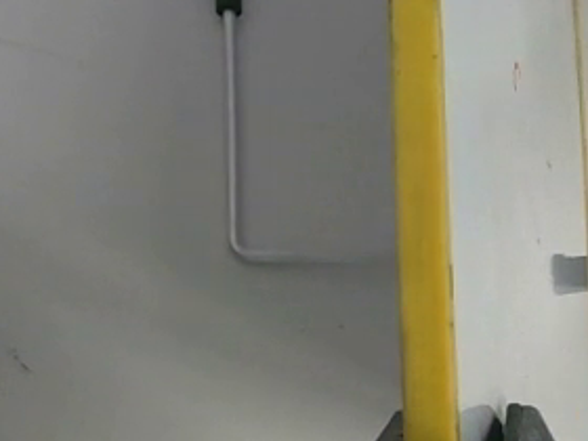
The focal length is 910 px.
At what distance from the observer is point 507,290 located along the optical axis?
152mm

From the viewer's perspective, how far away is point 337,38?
0.39 m

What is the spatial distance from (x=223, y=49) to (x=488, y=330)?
0.864 ft

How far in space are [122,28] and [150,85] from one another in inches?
0.94

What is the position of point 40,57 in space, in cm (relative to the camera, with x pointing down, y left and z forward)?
(-5.7, 8.7, 35.5)

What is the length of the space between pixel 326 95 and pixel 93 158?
94mm

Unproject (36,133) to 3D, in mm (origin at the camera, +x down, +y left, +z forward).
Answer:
(-29, 87, 346)

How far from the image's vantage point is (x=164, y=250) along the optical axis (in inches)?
13.51

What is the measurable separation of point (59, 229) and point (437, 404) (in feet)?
0.82

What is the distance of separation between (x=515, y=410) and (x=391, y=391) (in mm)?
219

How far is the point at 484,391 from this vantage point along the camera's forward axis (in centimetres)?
12.3

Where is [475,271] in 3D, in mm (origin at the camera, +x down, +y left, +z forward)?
(7, -25, 124)

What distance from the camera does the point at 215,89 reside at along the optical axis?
0.37m

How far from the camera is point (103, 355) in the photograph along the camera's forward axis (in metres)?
0.33

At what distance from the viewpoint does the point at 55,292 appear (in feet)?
1.08

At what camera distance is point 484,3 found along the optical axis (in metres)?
0.15

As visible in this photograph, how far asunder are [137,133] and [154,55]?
0.03m

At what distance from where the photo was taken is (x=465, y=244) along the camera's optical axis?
0.391 feet
